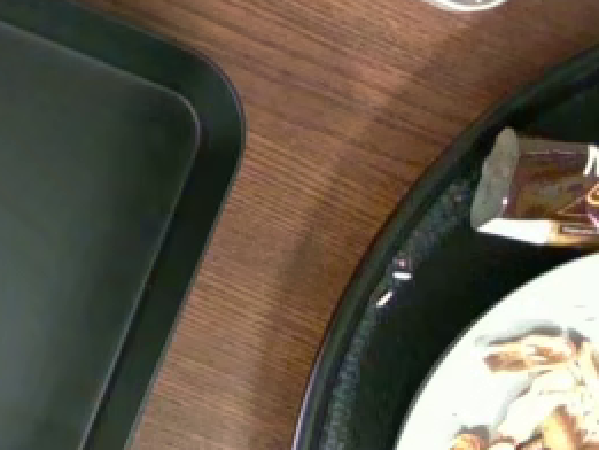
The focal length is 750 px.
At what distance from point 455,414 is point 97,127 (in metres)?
0.158

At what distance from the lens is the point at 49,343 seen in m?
0.245

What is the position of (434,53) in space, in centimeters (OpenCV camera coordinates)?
(4.8, -6.1, 26.6)

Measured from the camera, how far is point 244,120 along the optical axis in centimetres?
23.5

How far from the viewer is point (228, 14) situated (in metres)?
0.250

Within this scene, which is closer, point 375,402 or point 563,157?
point 563,157

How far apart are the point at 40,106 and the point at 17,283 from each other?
5.9 cm

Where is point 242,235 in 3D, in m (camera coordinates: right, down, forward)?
(-0.020, 0.003, 0.257)

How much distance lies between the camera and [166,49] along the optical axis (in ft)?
0.760

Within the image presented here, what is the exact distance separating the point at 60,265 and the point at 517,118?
0.161 meters

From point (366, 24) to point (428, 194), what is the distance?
0.064 metres

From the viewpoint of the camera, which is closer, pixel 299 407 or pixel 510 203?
pixel 510 203

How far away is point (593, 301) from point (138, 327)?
16.3 centimetres

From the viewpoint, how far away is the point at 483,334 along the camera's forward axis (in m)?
0.265

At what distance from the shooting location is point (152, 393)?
0.256 meters

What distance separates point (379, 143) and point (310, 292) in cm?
5.8

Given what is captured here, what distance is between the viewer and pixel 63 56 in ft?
0.779

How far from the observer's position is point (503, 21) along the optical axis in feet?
0.887

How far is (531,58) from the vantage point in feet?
0.898

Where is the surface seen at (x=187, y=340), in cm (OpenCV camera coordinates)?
(-3.9, 4.0, 25.7)

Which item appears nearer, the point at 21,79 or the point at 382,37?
the point at 21,79
